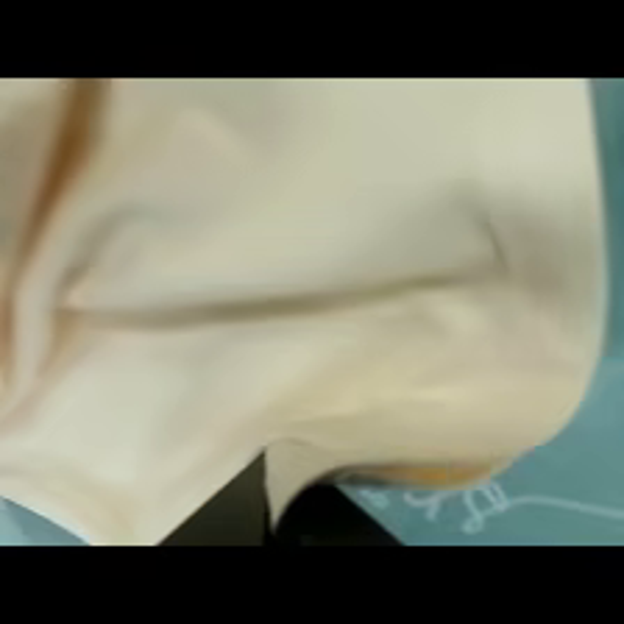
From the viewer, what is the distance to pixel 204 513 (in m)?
0.147

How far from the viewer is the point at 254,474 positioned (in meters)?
0.174
